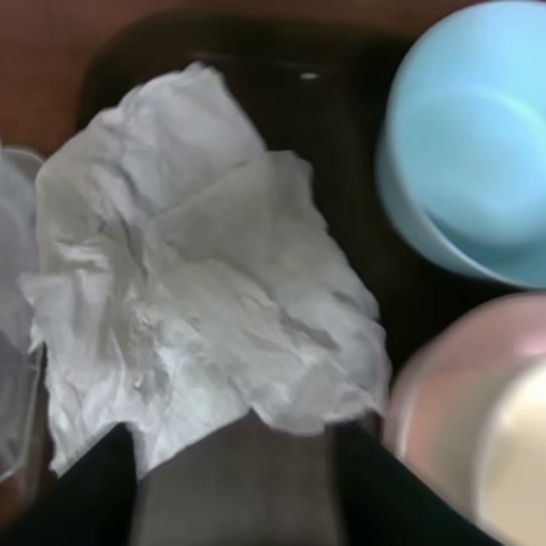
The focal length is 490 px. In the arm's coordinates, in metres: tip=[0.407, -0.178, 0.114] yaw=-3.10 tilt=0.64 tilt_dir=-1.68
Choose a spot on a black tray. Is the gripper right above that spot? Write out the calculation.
Black tray: at (310, 70)
Where the gripper would land: (198, 404)
Error right in the image ≈ 0.053 m
Error up in the image ≈ 0.157 m
Image right, in the arm's axes = (cos(yaw), sin(yaw)) = (cos(-3.10), sin(-3.10)) = (-0.999, -0.042)
Image up, in the arm's axes = (-sin(yaw), cos(yaw)) = (0.042, -0.999)
Move = error right × image right + error up × image up = 0.053 × (-0.999, -0.042) + 0.157 × (0.042, -0.999) = (-0.046, -0.159) m
Goal = tip + move = (0.407, -0.178) + (-0.046, -0.159) = (0.361, -0.337) m
Length of the move = √((-0.046)² + (-0.159)²) = 0.166 m
Lined up (within 0.02 m)? 0.166 ≥ 0.02, so no
